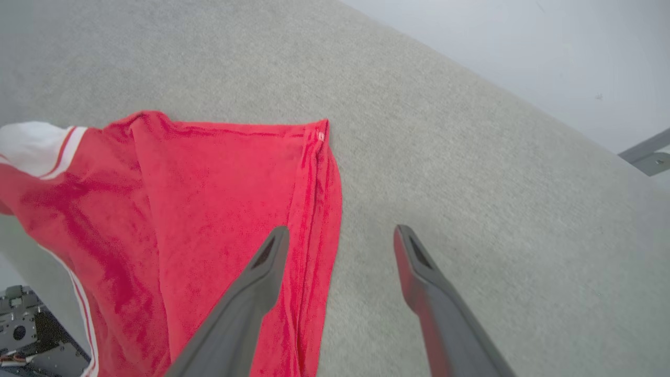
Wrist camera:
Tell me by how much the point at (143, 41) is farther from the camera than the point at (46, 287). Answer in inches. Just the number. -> 3
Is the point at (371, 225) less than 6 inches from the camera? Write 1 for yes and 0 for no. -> 0
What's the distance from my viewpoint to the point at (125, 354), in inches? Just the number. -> 8
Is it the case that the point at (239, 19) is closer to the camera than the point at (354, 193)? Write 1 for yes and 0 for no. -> 0
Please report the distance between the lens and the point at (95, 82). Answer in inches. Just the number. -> 12
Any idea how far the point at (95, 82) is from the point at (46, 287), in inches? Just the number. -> 9
